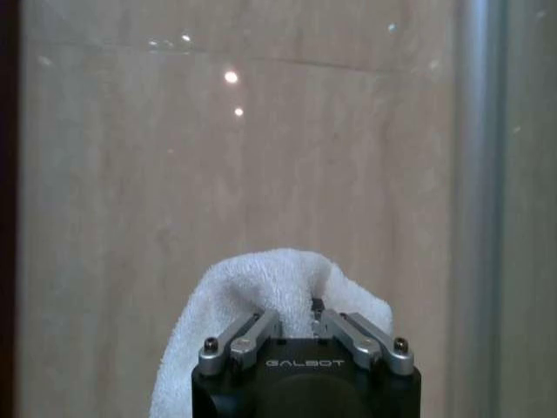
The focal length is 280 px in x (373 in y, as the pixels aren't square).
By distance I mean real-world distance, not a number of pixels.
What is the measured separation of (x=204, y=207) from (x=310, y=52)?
210 millimetres

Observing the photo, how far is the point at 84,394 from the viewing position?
13.95 inches

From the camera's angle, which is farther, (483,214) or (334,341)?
(483,214)

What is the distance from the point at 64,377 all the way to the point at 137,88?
0.29 meters

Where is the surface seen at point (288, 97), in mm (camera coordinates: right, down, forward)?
(3, -119, 380)

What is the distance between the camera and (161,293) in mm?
360

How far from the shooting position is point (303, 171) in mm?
382

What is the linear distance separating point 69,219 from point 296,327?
1.107ft

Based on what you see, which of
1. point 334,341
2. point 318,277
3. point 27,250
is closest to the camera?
point 334,341

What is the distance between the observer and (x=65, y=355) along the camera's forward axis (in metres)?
0.35

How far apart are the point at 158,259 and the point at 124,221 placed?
0.185 feet

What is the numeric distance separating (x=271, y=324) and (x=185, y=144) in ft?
0.87

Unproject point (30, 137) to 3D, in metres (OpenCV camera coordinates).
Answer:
(-0.321, -0.074, 0.349)

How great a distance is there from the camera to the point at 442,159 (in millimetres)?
406

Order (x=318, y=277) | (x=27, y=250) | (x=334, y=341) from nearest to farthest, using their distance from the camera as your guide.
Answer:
1. (x=334, y=341)
2. (x=318, y=277)
3. (x=27, y=250)

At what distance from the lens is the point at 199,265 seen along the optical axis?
365mm

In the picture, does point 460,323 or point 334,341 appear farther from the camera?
point 460,323

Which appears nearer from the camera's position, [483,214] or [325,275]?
[325,275]

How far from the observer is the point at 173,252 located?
364mm

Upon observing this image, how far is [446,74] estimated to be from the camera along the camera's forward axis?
1.328ft

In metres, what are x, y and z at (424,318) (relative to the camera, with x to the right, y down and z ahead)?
(0.192, 0.107, 0.396)

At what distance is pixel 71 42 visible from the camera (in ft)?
1.17

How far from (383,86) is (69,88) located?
0.41 meters
